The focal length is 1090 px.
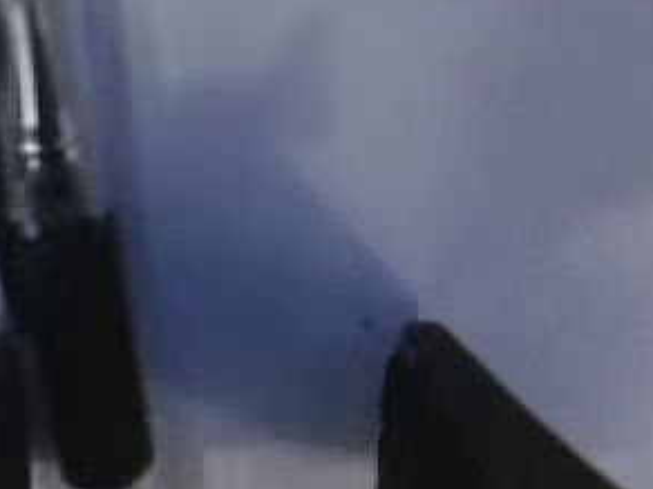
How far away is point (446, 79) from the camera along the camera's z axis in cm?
11.5

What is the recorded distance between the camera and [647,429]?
136mm

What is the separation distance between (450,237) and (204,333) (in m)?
0.030

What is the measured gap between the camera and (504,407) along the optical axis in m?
0.101

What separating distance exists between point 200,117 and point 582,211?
0.140 ft

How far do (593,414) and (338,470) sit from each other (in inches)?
1.19

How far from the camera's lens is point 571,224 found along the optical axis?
123 mm

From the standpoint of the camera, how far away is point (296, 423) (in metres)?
0.133

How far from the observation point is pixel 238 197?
0.119m

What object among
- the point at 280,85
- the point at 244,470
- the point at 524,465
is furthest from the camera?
the point at 244,470

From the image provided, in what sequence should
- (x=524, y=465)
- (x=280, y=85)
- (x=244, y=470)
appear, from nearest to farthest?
(x=524, y=465) → (x=280, y=85) → (x=244, y=470)

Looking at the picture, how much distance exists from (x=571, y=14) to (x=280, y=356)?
0.163 feet

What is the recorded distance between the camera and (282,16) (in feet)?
0.363

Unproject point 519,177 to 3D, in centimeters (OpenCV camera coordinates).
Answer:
(2.1, -0.7, 12.1)

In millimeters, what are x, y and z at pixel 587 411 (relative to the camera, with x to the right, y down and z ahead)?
(30, 19, 135)

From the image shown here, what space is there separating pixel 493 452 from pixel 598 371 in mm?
43

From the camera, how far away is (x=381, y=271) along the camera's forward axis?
12.5 cm

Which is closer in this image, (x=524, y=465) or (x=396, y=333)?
(x=524, y=465)

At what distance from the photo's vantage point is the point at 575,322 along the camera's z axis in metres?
0.129

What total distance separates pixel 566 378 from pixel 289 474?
3.4 cm

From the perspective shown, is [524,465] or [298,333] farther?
[298,333]

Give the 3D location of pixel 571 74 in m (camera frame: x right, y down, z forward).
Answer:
(0.025, -0.018, 0.116)
